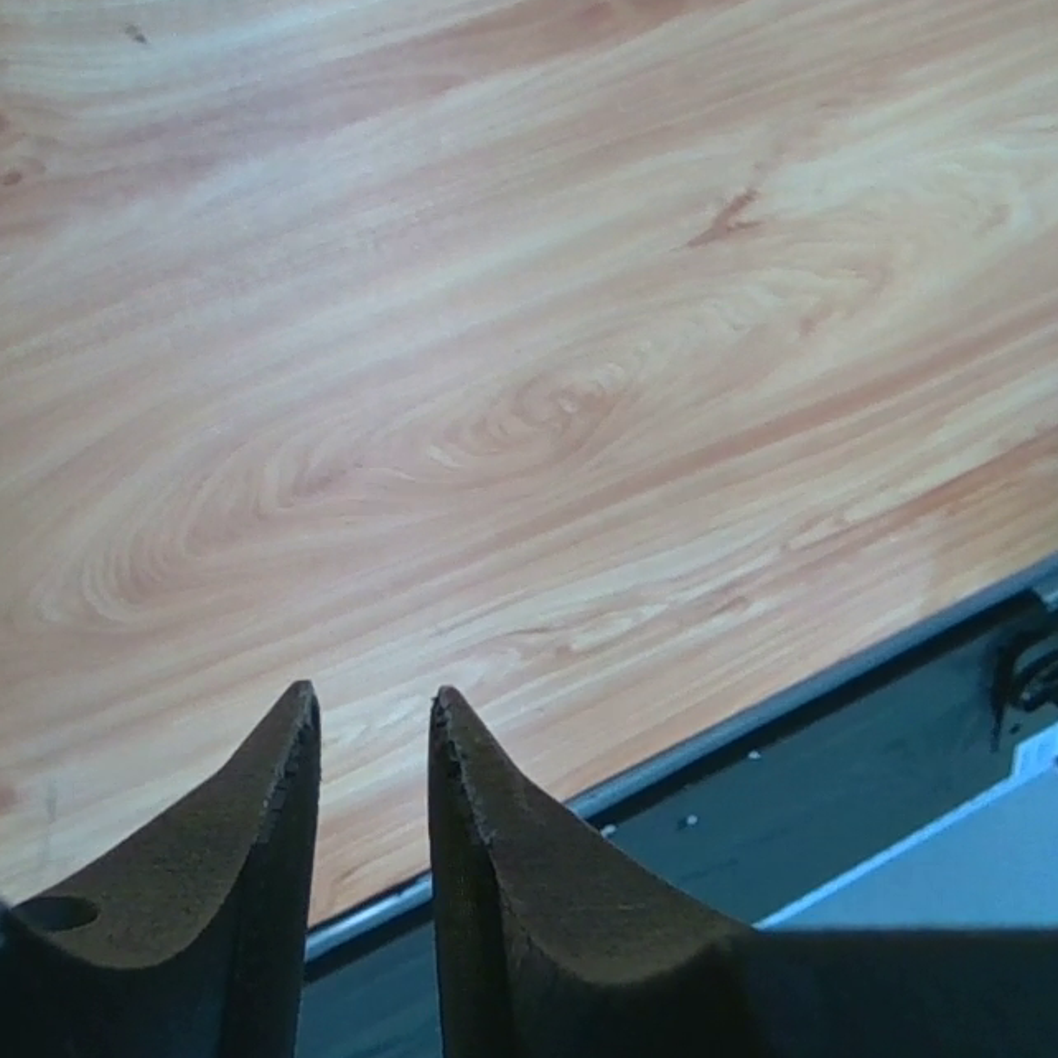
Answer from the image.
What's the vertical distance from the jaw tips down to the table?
13.4 cm.
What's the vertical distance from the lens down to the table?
24.0 cm.
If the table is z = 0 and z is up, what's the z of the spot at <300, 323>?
0.0 cm.
